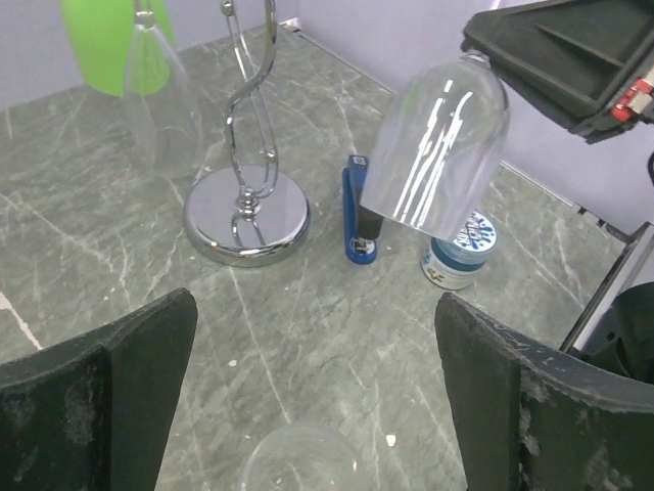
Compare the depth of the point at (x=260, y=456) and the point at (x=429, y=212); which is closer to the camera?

The point at (x=429, y=212).

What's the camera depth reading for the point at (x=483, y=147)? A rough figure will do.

9 inches.

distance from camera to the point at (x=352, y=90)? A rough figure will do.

28 inches.

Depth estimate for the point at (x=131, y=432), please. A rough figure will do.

4 inches.

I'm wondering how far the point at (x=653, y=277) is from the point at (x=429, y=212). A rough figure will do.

19 inches.

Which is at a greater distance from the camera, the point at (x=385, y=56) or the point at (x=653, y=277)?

The point at (x=385, y=56).

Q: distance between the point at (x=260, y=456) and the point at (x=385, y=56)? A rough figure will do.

26 inches.

